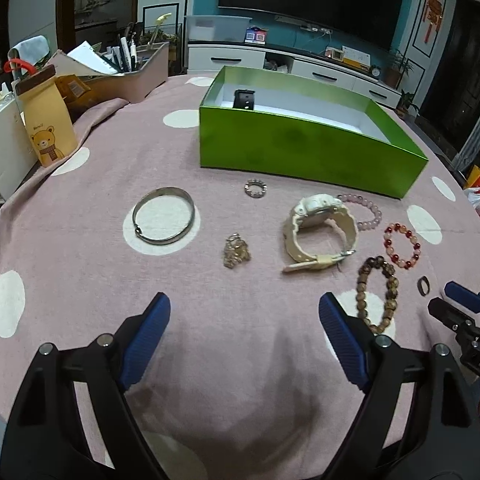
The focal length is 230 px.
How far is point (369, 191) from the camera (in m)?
0.256
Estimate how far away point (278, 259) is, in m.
0.185
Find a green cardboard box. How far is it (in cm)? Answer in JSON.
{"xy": [306, 129], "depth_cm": 19.7}
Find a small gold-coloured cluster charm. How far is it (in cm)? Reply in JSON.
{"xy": [236, 252], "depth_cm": 17.1}
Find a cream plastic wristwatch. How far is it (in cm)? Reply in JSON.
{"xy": [320, 207], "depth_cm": 17.3}
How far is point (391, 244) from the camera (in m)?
0.211
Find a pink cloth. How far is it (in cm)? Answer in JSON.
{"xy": [244, 382], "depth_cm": 12.6}
